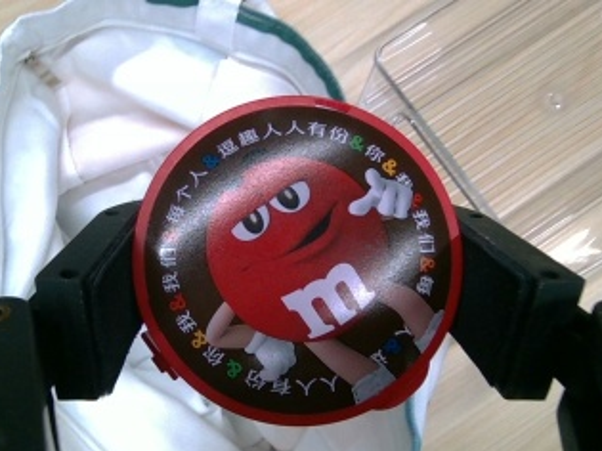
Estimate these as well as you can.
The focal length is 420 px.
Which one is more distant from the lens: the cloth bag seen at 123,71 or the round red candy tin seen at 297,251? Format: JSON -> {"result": "cloth bag"}
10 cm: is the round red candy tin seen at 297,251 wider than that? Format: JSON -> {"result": false}
